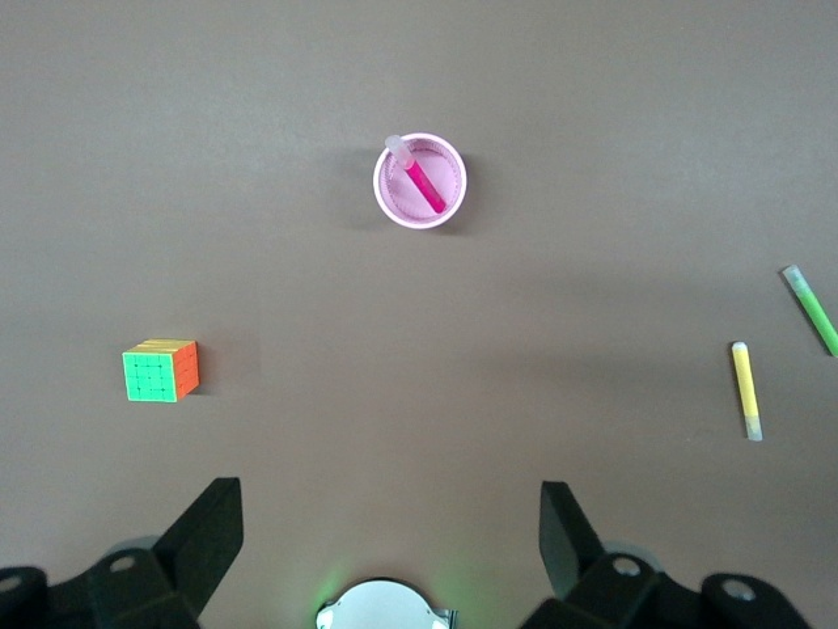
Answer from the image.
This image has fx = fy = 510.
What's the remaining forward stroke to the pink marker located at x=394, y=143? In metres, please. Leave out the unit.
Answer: 0.324
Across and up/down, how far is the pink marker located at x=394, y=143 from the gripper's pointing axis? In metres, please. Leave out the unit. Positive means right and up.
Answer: (-0.016, 0.198)
